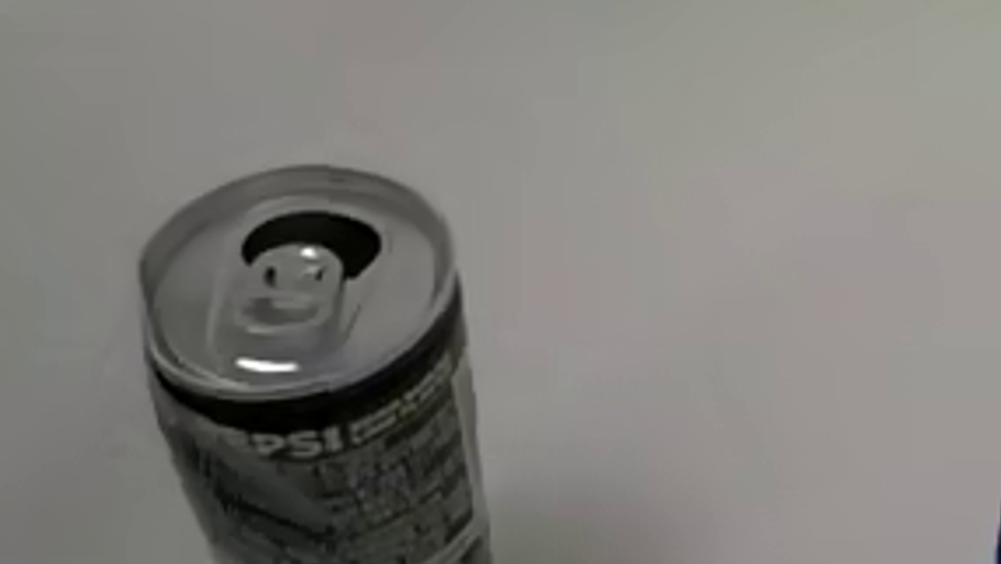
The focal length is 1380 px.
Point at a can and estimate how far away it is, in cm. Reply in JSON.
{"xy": [313, 383], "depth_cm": 20.2}
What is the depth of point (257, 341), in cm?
21.0
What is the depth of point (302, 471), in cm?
21.0
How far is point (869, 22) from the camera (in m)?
0.451
